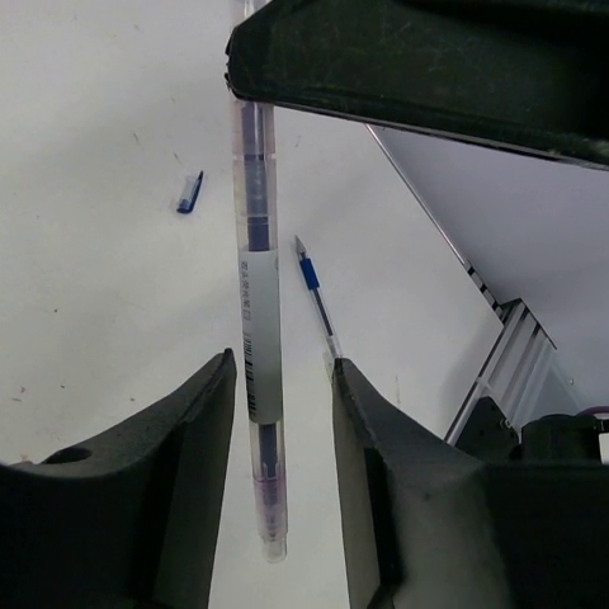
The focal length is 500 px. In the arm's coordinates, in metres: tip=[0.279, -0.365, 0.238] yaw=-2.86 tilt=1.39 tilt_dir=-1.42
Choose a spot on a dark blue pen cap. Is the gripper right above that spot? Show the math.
Dark blue pen cap: pixel (190, 192)
Spot straight below the gripper: (90, 463)
Gap right in the image ≈ 0.033 m
Gap up in the image ≈ 0.227 m
Image right, in the arm's axes = (cos(yaw), sin(yaw)) = (cos(-2.86), sin(-2.86)) = (-0.961, -0.278)
Image up, in the arm's axes = (-sin(yaw), cos(yaw)) = (0.278, -0.961)
Move = gap right * image right + gap up * image up = 0.033 * (-0.961, -0.278) + 0.227 * (0.278, -0.961) = (0.031, -0.227) m
Goal = tip + move = (0.279, -0.365) + (0.031, -0.227) = (0.310, -0.592) m
Length of the move = sqrt(0.031^2 + (-0.227)^2) = 0.229 m
Lined up (within 0.02 m)? 0.229 >= 0.02, so no
